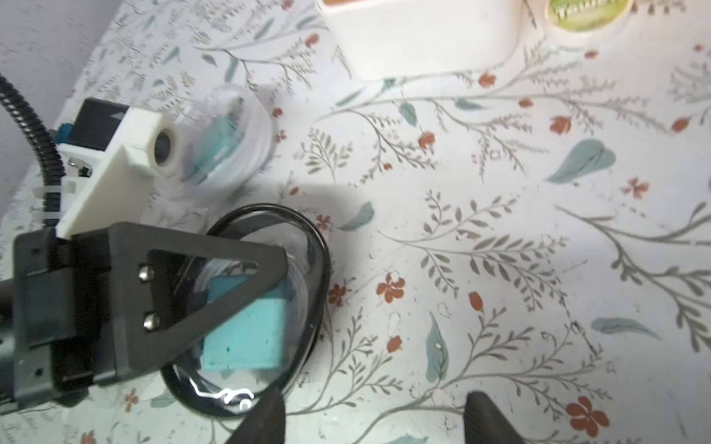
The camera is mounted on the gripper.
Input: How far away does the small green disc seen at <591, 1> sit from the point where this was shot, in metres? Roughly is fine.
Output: 0.19 m or so.
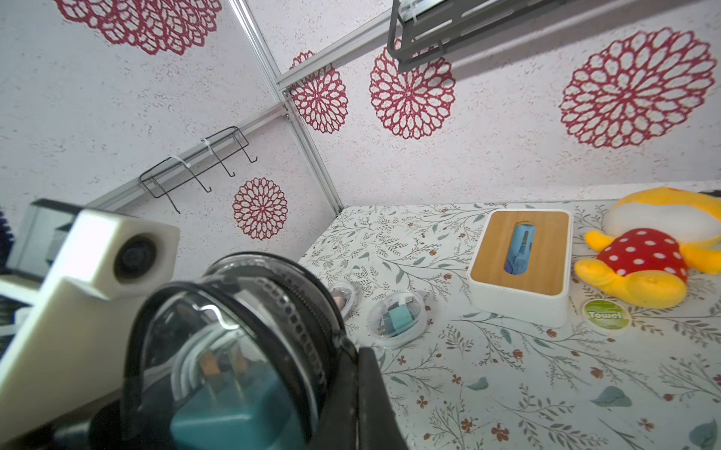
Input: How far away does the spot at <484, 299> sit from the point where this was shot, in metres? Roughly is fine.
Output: 0.39 m or so.
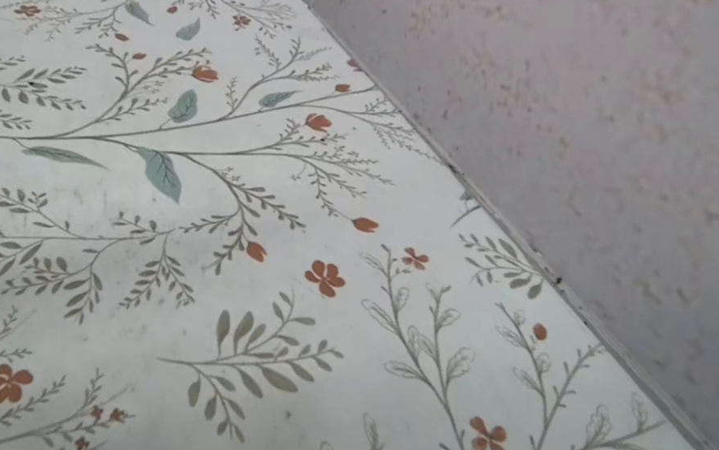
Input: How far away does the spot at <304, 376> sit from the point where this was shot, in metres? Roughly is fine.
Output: 0.20 m or so.
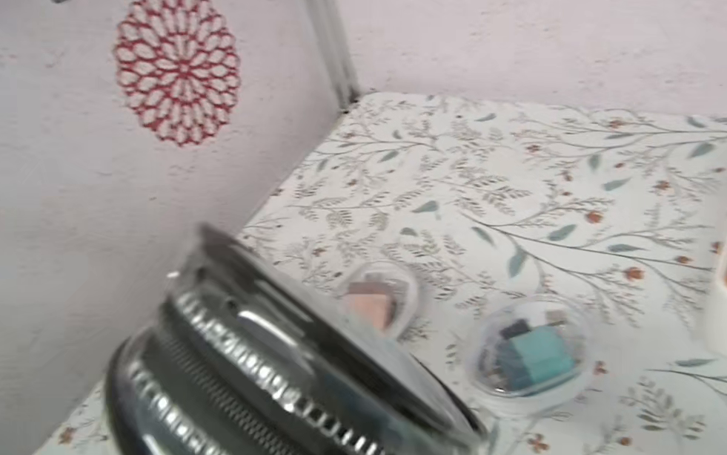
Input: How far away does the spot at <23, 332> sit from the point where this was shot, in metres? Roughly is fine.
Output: 0.52 m or so.
